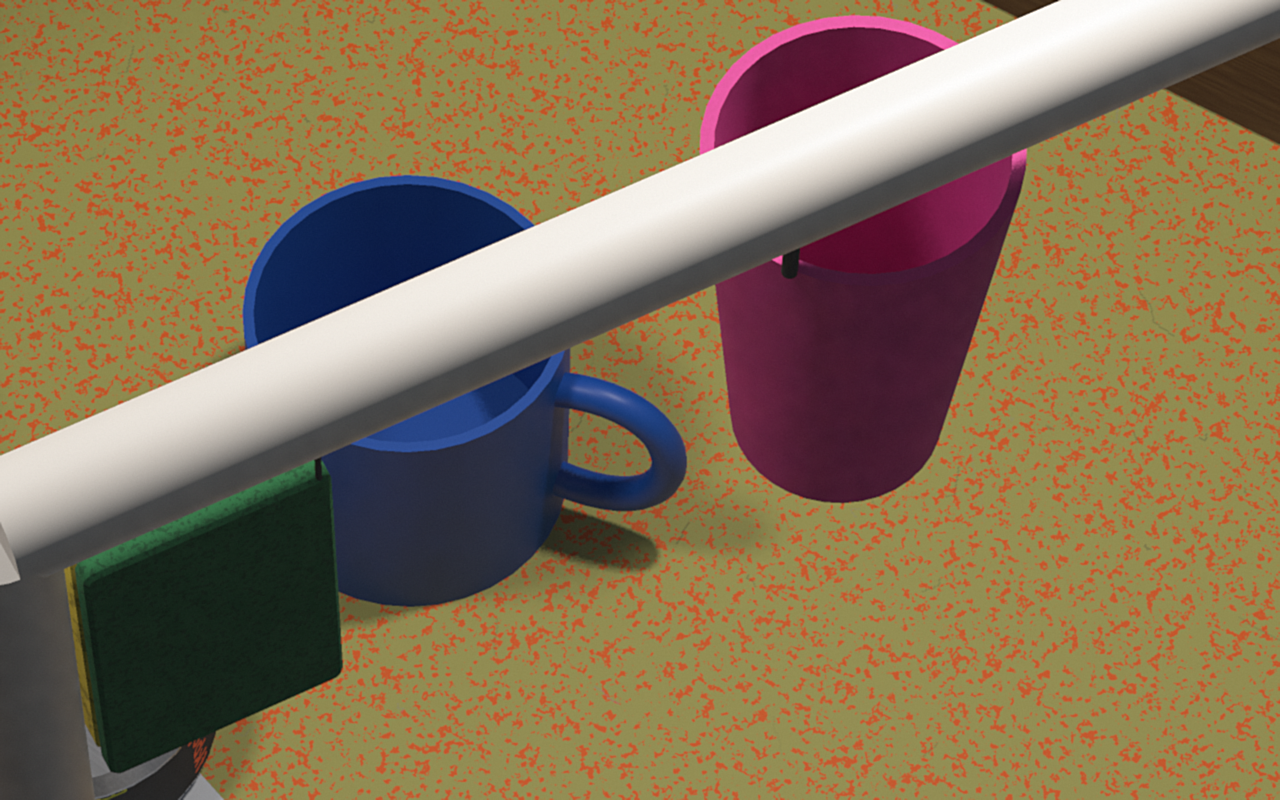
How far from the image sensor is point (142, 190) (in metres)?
1.611

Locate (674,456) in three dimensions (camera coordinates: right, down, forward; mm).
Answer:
(9, 16, 1501)

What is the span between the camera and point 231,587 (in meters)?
1.135

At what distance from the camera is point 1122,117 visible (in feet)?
5.357

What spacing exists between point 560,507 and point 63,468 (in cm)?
49.9

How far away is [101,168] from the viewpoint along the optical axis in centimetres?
161.5

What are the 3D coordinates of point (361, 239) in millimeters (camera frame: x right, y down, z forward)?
(-78, -45, 1532)

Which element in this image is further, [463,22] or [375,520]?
[463,22]

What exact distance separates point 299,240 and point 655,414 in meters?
0.111

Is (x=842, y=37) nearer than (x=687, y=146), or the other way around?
(x=842, y=37)

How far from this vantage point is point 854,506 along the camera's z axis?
5.117 feet

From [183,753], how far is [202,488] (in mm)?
418

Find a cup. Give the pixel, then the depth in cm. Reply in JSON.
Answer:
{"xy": [844, 341], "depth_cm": 116.8}

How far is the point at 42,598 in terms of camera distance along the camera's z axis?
107.7 cm

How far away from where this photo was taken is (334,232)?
1.523 metres

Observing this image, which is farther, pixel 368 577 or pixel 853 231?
pixel 368 577

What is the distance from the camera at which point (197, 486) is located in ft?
3.517

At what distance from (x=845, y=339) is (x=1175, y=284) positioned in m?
0.450
